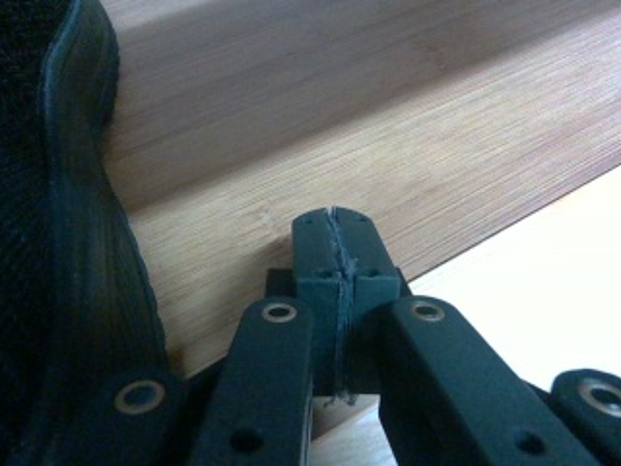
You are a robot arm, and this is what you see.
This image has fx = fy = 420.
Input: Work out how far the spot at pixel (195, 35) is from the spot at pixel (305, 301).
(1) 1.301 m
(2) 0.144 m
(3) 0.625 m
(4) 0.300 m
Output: 2
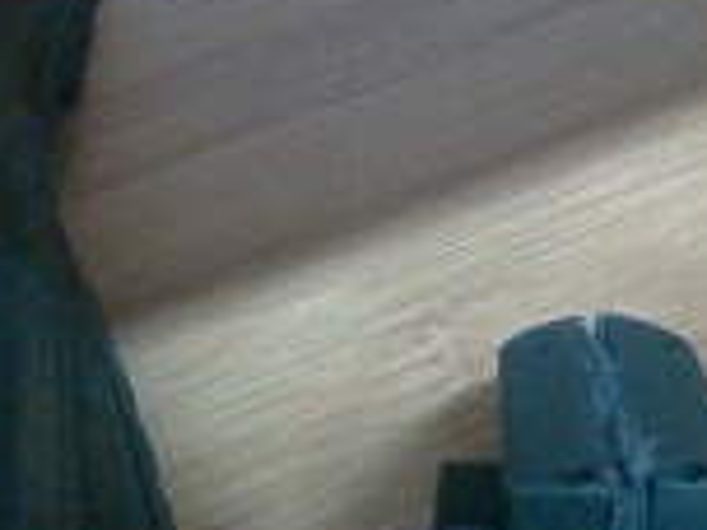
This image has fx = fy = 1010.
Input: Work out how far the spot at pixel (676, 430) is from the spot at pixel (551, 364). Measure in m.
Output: 0.015 m.
